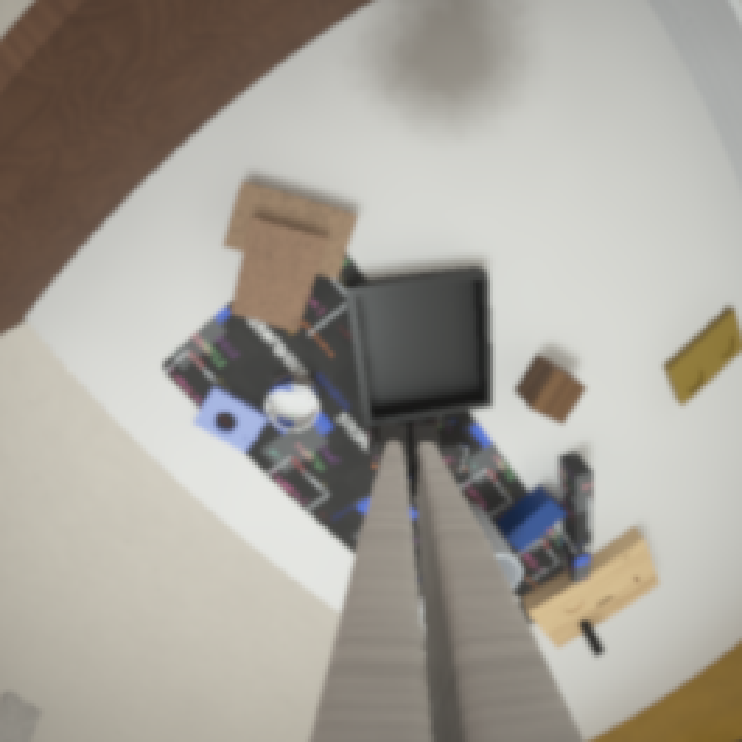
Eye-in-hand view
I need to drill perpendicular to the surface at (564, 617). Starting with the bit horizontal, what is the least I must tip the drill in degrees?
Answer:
88 degrees.
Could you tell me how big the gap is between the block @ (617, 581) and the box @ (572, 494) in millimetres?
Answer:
18 mm.
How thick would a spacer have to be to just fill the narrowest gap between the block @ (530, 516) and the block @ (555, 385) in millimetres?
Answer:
106 mm.
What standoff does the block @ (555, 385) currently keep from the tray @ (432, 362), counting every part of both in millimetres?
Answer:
34 mm.
